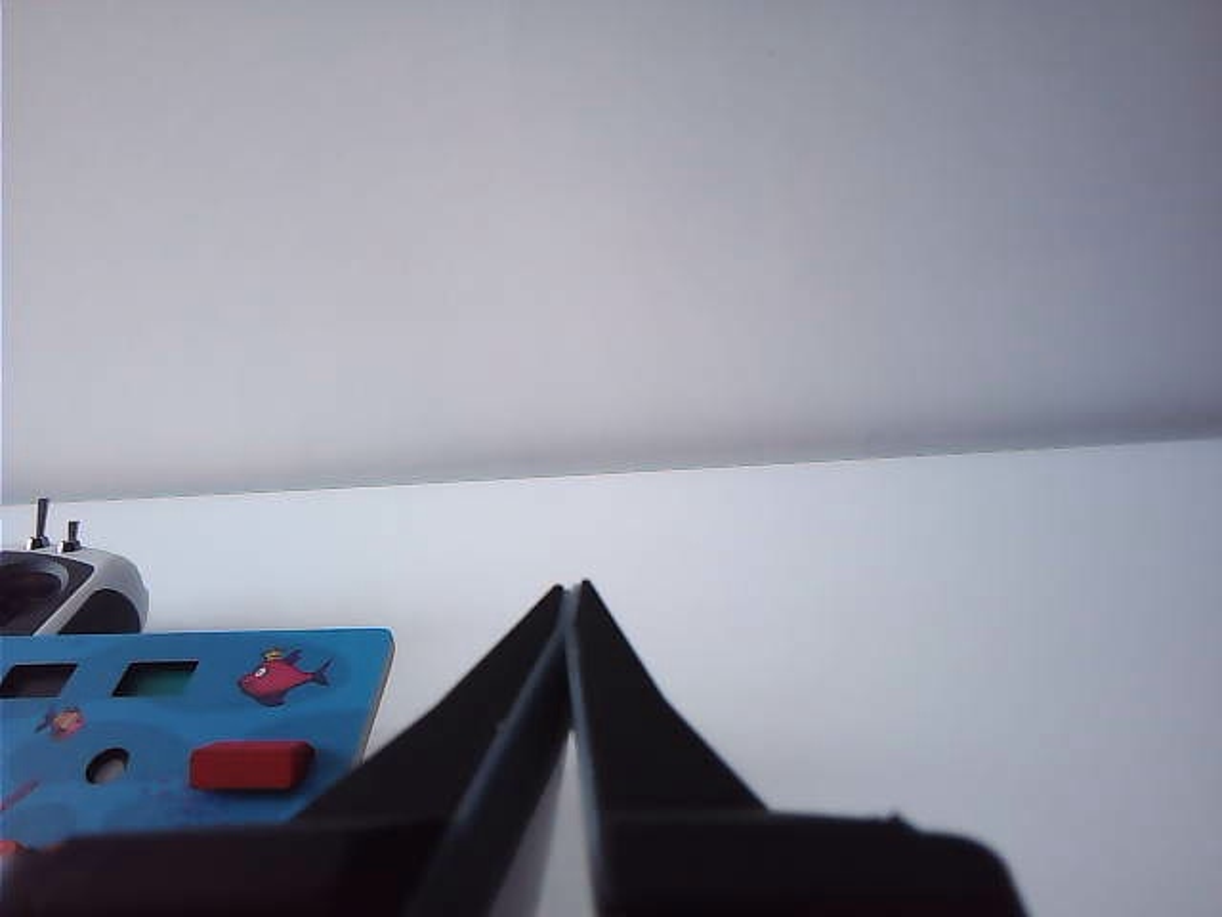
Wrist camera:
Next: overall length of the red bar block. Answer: Roughly 3.5 centimeters.
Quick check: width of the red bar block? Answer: Roughly 1.4 centimeters.
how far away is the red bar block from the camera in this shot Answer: Roughly 26.0 centimeters.
